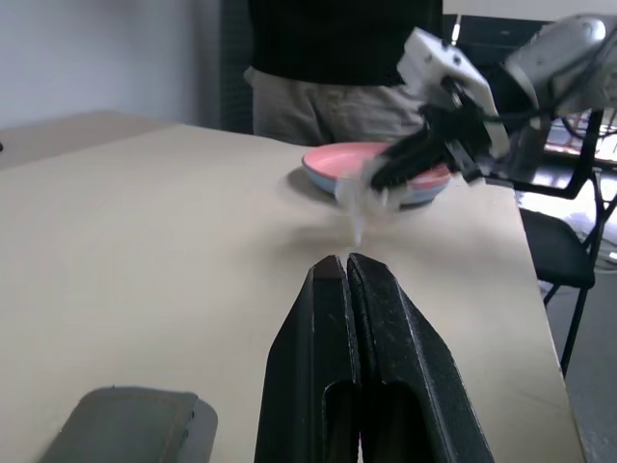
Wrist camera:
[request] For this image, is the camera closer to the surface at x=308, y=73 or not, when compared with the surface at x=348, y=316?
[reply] no
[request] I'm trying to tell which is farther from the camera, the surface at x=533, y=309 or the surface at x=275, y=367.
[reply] The surface at x=533, y=309 lies farther out.
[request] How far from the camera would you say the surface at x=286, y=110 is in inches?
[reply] 31.4 in, roughly.
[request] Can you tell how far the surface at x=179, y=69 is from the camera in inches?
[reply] I'd estimate 36.3 in.
